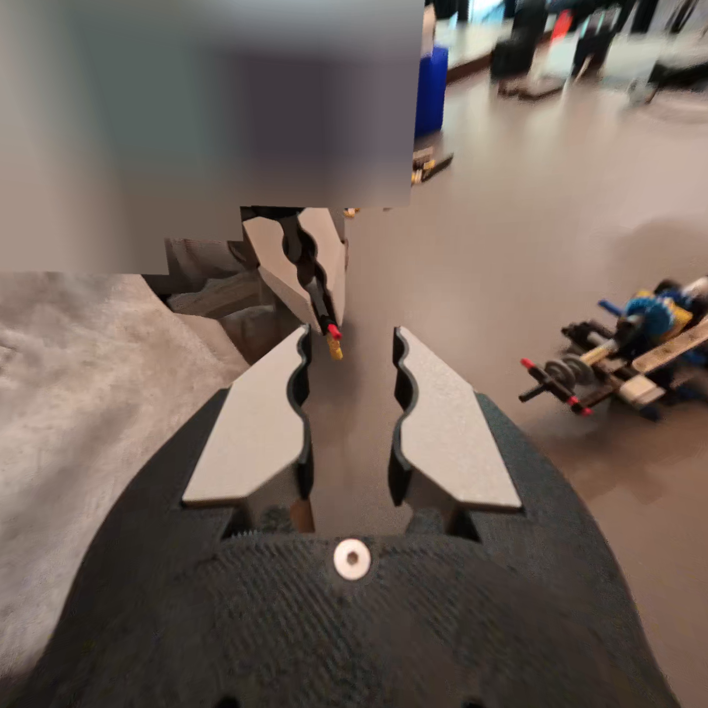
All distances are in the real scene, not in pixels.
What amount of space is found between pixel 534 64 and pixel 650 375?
0.793 meters

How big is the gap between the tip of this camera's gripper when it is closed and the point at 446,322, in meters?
0.132

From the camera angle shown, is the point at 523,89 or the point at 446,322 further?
the point at 523,89

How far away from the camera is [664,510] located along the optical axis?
0.148 meters

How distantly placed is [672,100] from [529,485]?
617 mm

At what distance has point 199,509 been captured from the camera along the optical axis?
61 mm

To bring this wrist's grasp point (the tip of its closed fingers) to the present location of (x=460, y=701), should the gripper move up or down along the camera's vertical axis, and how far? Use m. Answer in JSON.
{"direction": "down", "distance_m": 0.058}

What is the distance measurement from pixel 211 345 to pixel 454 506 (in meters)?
0.258

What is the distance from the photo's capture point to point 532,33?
0.554 meters

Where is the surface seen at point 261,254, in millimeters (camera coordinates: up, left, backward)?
(69, 64, -207)

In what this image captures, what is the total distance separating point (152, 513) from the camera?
0.060 m

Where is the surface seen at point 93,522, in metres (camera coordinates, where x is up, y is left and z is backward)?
(-0.087, 0.135, -0.154)

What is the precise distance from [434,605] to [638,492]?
0.178 m

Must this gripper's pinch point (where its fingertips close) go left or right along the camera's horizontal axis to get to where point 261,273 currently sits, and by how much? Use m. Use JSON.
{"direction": "left", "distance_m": 0.065}

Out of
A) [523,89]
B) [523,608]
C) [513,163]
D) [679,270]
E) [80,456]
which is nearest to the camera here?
[523,608]

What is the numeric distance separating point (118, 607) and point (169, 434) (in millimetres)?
171

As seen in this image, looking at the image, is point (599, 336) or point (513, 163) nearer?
point (599, 336)

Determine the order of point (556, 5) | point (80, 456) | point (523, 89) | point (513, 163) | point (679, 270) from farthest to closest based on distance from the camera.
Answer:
1. point (556, 5)
2. point (523, 89)
3. point (513, 163)
4. point (679, 270)
5. point (80, 456)

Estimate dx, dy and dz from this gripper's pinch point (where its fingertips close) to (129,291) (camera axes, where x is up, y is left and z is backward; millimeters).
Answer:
(37, 186, -93)

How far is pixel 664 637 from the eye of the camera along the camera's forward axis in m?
0.123

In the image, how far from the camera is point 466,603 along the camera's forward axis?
0.148 ft

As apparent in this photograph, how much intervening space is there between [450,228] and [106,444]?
1.194 feet

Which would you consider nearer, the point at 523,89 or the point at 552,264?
the point at 552,264

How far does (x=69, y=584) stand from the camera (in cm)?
13.8

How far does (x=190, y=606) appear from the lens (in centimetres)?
4.5

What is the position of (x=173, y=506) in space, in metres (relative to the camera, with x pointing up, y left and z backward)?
(-0.032, 0.037, -0.061)

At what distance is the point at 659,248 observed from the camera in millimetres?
248
